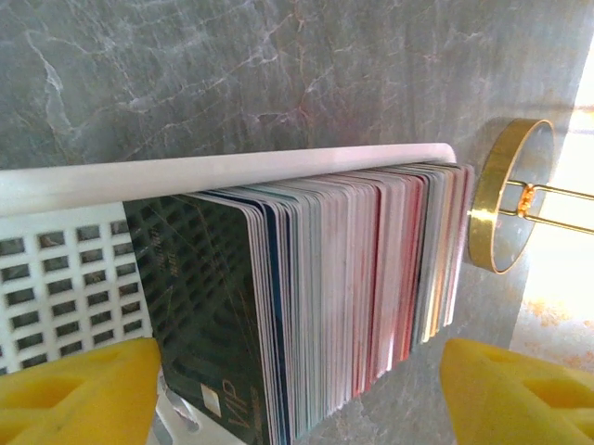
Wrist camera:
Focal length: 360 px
> If I'm looking through this camera, how far away is the surface at (246, 19)?
12.9 cm.
> How much distance lies between the surface at (24, 95) and the surface at (246, 19), point to point?
7.5 cm.
> Say which is more distant from the camera: the surface at (538, 167) or the surface at (24, 95).
The surface at (538, 167).
> How much greater is the camera distance to the surface at (536, 124) than to the surface at (379, 232)?
20.4 cm.
> The surface at (272, 421) is how far from the camera?
10.6 cm.
> The surface at (536, 124) is how far from the surface at (379, 232)?
29.0 cm.
